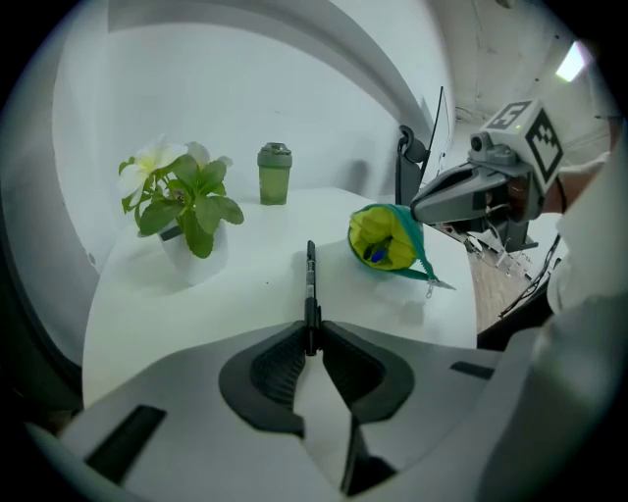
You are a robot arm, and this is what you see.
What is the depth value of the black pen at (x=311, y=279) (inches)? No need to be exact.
6 in
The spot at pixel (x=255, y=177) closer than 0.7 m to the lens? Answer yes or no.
Yes
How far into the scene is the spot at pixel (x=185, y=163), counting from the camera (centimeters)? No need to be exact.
8 cm
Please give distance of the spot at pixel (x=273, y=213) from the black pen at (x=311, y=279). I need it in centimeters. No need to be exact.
24 cm
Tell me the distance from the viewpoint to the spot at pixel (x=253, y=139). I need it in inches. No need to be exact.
16 in
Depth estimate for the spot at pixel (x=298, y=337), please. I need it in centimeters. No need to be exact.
9 cm
